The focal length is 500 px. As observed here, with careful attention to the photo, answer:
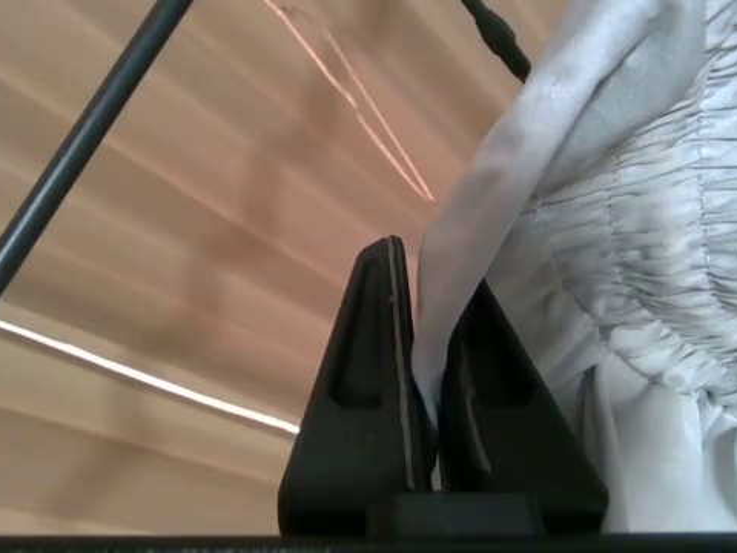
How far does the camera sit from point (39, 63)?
63.6 centimetres

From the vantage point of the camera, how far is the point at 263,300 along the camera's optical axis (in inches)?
34.08

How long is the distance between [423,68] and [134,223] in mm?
553

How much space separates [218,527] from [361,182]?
2.292 ft

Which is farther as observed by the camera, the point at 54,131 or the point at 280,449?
the point at 280,449

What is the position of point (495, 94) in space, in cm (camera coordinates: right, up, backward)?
(24.7, 35.8, -97.4)

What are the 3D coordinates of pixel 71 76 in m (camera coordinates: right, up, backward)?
(-0.394, 0.266, -0.656)

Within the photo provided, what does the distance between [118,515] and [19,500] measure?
0.151 meters

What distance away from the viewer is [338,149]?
0.852 meters

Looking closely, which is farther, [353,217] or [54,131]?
[353,217]

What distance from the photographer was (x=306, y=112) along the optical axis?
80.7cm

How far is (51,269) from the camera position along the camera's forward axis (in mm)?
694

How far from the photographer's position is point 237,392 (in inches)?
34.86

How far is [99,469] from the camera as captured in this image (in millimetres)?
796

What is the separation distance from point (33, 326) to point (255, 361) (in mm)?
339

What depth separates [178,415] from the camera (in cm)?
83.9

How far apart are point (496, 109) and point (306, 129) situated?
409 mm

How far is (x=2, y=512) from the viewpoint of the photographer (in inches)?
29.35

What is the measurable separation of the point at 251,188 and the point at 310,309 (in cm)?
24.8

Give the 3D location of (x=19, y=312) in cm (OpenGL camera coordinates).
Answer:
(-49.4, -5.1, -69.8)
